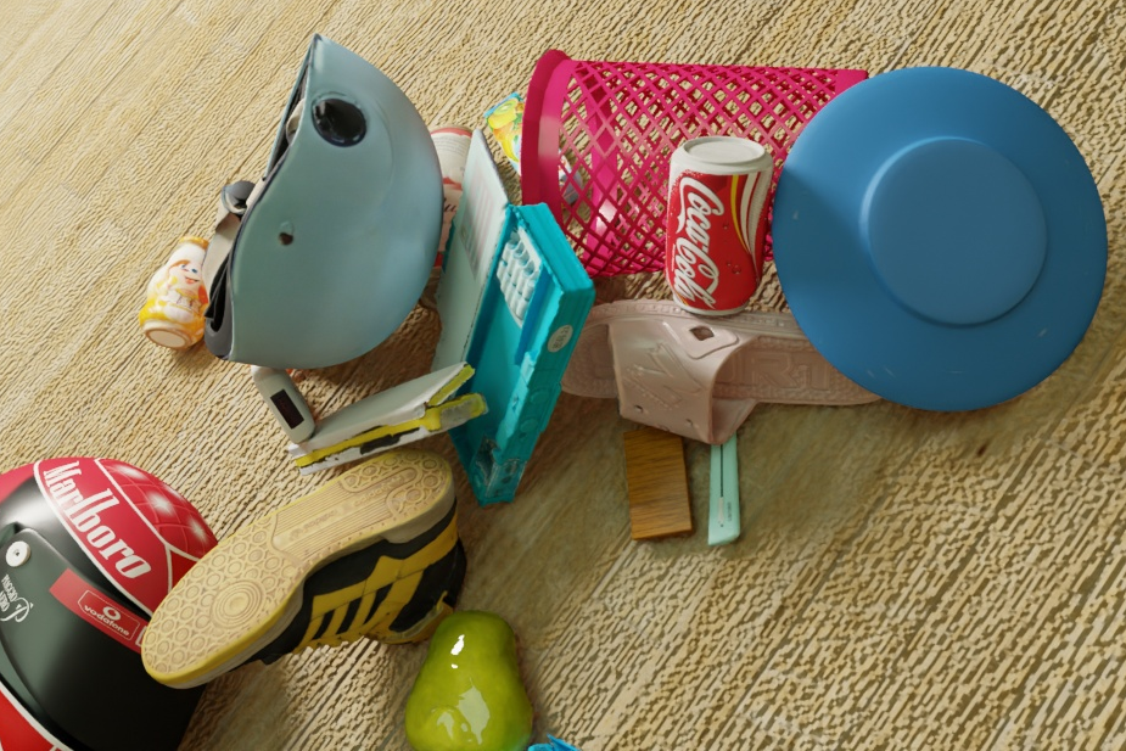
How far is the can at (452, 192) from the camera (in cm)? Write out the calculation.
Edge pixels: (446, 126), (435, 309)
Physical size across the line of sight ≈ 15.9 cm
Size in pixels = √((446 - 435)² + (309 - 126)²) = 183 px
Focal length ≈ 1120 px
Depth = focal length × physical size / size in pixels = 1120 × 15.9 / 183 = 97.3 cm
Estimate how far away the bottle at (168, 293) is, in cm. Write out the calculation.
Edge pixels: (184, 236), (170, 348)
Physical size across the line of sight ≈ 11.0 cm
Size in pixels = √((184 - 170)² + (348 - 236)²) = 113 px
Depth = focal length × physical size / size in pixels = 1120 × 11.0 / 113 = 109.0 cm
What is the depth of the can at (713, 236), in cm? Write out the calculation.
Edge pixels: (724, 135), (708, 316)
Physical size across the line of sight ≈ 11.7 cm
Size in pixels = √((724 - 708)² + (316 - 135)²) = 182 px
Depth = focal length × physical size / size in pixels = 1120 × 11.7 / 182 = 72.0 cm
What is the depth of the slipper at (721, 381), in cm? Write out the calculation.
Edge pixels: (567, 365), (878, 399)
Physical size across the line of sight ≈ 21.2 cm
Size in pixels = √((878 - 567)² + (399 - 365)²) = 313 px
Depth = focal length × physical size / size in pixels = 1120 × 21.2 / 313 = 75.9 cm
